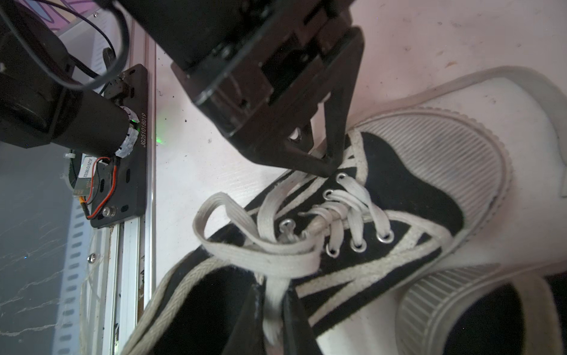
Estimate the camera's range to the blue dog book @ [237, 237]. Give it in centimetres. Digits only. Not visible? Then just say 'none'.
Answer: none
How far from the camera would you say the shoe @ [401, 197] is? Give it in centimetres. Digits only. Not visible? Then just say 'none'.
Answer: 11.8
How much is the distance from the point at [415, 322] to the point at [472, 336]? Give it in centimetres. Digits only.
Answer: 2.8
